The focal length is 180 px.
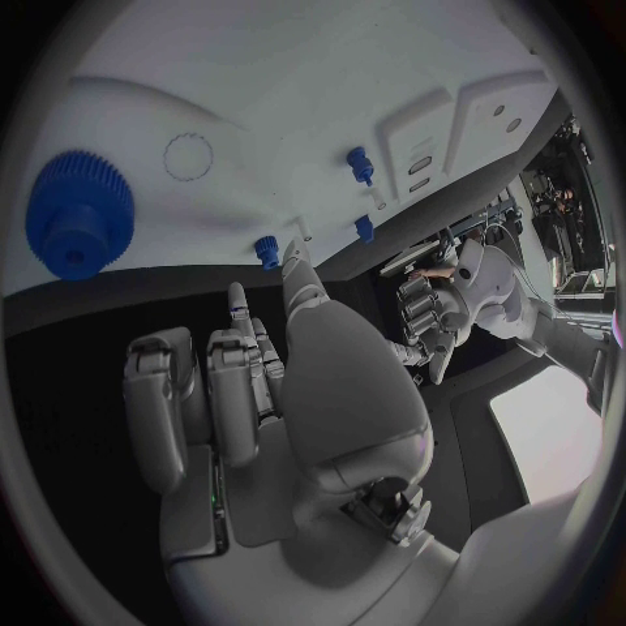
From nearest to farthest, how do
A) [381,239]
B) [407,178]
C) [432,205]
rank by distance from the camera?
1. [407,178]
2. [432,205]
3. [381,239]

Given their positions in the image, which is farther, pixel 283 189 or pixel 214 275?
pixel 214 275

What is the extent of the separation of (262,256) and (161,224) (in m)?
0.090

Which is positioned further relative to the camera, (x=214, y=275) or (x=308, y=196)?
(x=214, y=275)

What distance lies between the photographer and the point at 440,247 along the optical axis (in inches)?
53.19

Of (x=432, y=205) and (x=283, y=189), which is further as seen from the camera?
(x=432, y=205)

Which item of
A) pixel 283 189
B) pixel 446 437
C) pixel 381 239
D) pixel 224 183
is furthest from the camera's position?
pixel 446 437

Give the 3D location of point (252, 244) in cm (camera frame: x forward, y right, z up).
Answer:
(15.4, -5.2, 5.1)

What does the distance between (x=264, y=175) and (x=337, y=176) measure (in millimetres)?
57

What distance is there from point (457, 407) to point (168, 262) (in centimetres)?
302.3

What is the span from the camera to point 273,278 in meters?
0.291

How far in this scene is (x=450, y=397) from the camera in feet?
6.932

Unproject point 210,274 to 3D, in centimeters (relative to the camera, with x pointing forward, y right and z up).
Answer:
(17.0, -10.5, 3.3)

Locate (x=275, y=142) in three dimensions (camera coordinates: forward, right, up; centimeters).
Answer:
(7.1, -1.6, 6.8)

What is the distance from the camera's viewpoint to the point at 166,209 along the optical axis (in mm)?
72

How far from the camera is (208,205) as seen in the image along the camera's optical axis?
0.288ft

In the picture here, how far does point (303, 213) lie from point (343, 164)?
0.165ft

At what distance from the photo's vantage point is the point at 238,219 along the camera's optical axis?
114mm

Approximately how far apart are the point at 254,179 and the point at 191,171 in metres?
0.037

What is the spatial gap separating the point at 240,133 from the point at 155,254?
3.64 inches

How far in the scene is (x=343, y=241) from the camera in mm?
256

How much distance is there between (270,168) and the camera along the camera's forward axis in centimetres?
8.6

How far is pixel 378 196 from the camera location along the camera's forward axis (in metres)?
0.145
